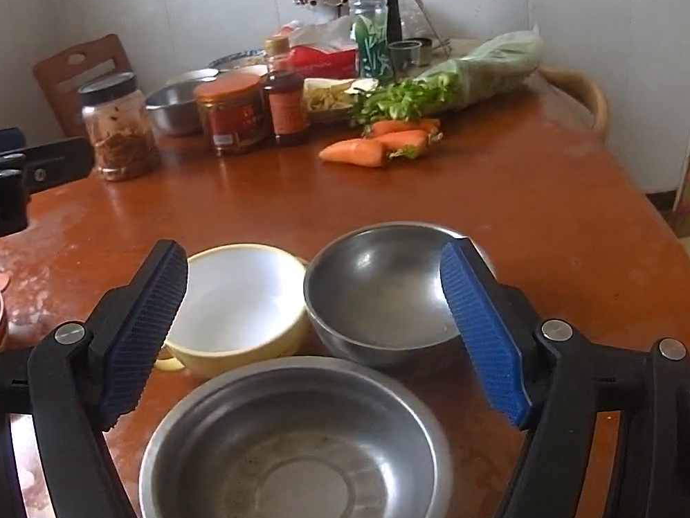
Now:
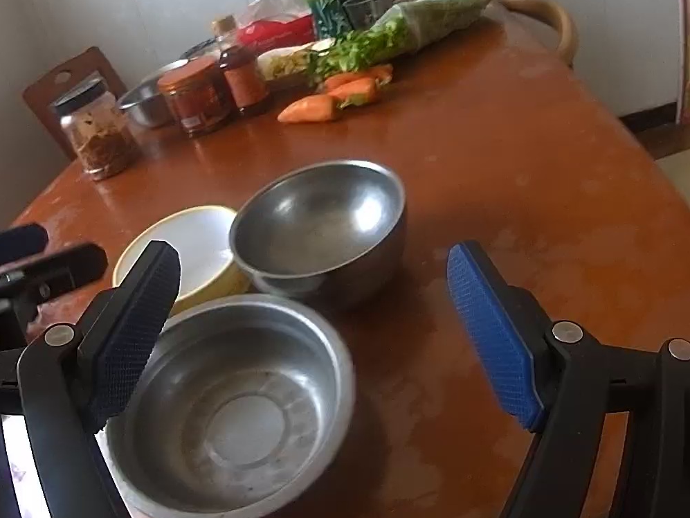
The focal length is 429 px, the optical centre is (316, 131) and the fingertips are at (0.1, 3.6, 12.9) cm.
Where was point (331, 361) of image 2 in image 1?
[422, 437]
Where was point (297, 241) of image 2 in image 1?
[380, 308]
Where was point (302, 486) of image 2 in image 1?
out of view
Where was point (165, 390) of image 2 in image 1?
[216, 448]
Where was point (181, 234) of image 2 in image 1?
[227, 272]
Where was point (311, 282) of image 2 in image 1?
[397, 355]
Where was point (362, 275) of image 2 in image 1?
[441, 349]
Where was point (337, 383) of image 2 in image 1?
[433, 462]
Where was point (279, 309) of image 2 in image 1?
[357, 376]
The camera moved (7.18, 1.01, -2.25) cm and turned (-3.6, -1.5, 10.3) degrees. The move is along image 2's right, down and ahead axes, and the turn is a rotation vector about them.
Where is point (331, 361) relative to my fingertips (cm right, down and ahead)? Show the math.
In image 1: (422, 437)
Lens distortion: too large to triangulate
Estimated depth ≈ 19.0 cm
Right of the camera ≈ 0.7 cm
Down from the camera ≈ 11.3 cm
Offset = (right, down, depth) − fingertips = (0.7, 11.3, 19.0) − (0.1, 3.6, 12.9) = (0.6, 7.7, 6.1) cm
Would the fingertips close on that exact spot? no
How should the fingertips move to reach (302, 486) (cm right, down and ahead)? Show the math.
In image 1: out of view, so can't triangulate
Estimated depth ≈ 13.1 cm
Right of the camera ≈ -0.6 cm
Down from the camera ≈ 14.5 cm
Offset = (right, down, depth) − fingertips = (-0.6, 14.5, 13.1) − (0.1, 3.6, 12.9) = (-0.7, 10.9, 0.2) cm
Would the fingertips close on that exact spot? no
